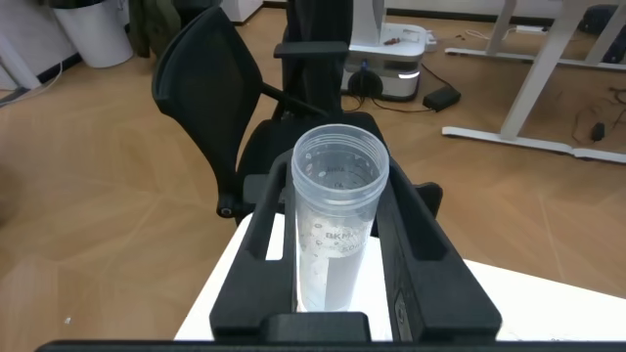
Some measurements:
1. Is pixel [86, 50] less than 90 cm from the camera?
nope
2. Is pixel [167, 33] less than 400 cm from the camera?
yep
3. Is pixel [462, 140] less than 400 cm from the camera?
yep
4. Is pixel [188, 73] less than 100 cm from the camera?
yep
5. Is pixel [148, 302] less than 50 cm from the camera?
nope
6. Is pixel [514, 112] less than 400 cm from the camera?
yep
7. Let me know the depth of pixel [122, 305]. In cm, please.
It's roughly 109 cm from the lens.
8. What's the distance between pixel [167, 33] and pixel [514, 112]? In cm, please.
roughly 199 cm
